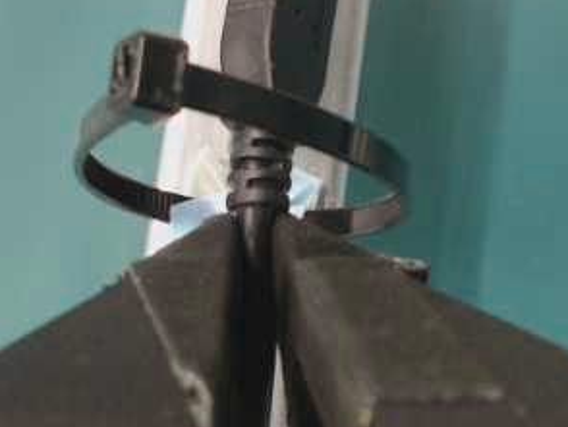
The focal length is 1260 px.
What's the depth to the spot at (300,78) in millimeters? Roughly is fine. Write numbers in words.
one hundred sixty-one millimetres
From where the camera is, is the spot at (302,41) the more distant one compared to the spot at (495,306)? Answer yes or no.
no
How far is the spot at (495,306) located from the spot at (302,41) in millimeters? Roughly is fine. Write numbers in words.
eighty-one millimetres
